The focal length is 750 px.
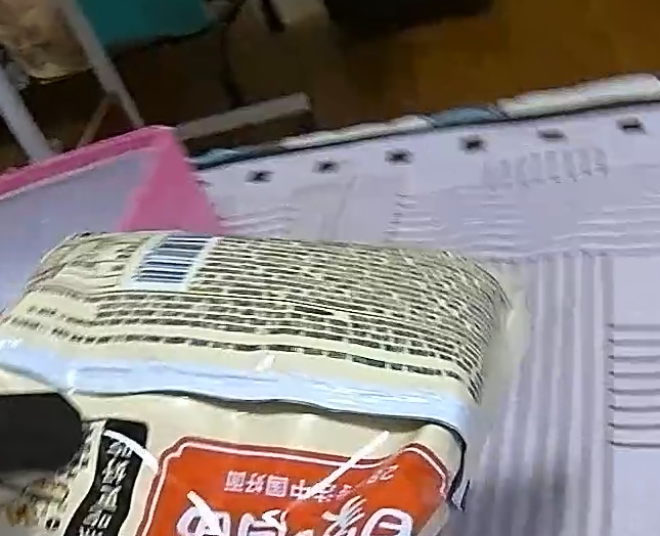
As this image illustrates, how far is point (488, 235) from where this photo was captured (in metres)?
0.44

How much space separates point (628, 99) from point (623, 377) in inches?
9.64

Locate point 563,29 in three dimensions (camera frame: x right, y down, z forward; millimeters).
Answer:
(465, -493, 1447)

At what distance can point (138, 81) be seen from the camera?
1572 mm

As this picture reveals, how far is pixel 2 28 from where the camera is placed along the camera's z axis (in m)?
1.51

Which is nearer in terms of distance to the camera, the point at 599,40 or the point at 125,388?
the point at 125,388

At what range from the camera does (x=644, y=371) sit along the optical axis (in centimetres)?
33.5

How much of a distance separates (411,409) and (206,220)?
0.35 metres

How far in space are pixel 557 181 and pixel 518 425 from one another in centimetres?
18.0

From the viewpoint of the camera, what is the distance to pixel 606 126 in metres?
0.48

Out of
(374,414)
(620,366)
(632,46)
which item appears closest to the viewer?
(374,414)

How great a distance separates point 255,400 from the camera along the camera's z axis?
151 mm

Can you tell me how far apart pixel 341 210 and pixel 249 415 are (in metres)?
0.36

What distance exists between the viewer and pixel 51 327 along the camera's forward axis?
17.5cm

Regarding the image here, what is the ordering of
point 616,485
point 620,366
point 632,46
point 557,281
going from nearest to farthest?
point 616,485
point 620,366
point 557,281
point 632,46

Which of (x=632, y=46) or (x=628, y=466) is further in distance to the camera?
(x=632, y=46)

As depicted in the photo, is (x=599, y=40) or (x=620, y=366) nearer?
(x=620, y=366)

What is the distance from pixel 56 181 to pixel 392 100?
3.323 feet

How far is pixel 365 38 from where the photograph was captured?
1635 mm

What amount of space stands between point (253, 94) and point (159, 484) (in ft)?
4.96

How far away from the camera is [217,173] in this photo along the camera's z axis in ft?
1.97

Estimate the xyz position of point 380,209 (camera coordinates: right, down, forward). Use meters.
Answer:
(0.032, -0.038, 0.492)

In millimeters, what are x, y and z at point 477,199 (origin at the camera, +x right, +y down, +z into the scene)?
(90, -43, 467)
